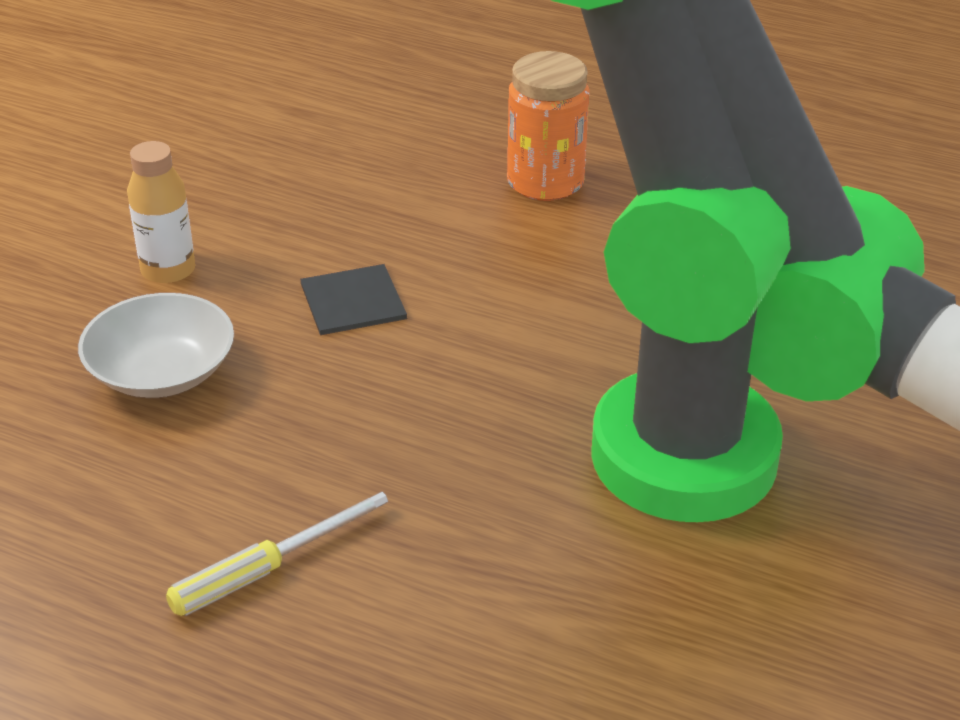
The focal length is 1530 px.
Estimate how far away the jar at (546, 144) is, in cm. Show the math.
Actual size: about 12.3 cm
Endpoints: (545, 200), (550, 51)
Size in pixels = sqrt((550 - 545)^2 + (200 - 51)^2) = 149 px
Distance = focal length * actual size / size in pixels = 1530 * 12.3 / 149 = 126.3 cm
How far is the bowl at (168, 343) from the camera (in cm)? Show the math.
Actual size: about 10.9 cm
Endpoints: (79, 355), (232, 335)
Size in pixels = sqrt((232 - 79)^2 + (355 - 335)^2) = 154 px
Distance = focal length * actual size / size in pixels = 1530 * 10.9 / 154 = 108.3 cm
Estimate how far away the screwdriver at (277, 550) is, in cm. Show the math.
Actual size: about 15.9 cm
Endpoints: (169, 605), (386, 496)
Size in pixels = sqrt((386 - 169)^2 + (605 - 496)^2) = 243 px
Distance = focal length * actual size / size in pixels = 1530 * 15.9 / 243 = 100.1 cm
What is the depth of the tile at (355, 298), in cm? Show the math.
Actual size: about 6.8 cm
Endpoints: (310, 307), (395, 291)
Size in pixels = sqrt((395 - 310)^2 + (307 - 291)^2) = 86 px
Distance = focal length * actual size / size in pixels = 1530 * 6.8 / 86 = 121.0 cm
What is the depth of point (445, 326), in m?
1.169
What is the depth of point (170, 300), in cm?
114.8
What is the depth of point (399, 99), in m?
1.432
